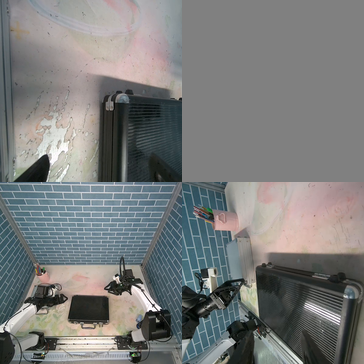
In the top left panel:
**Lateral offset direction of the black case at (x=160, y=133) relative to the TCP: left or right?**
right

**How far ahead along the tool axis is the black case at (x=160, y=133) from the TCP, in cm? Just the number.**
9.0

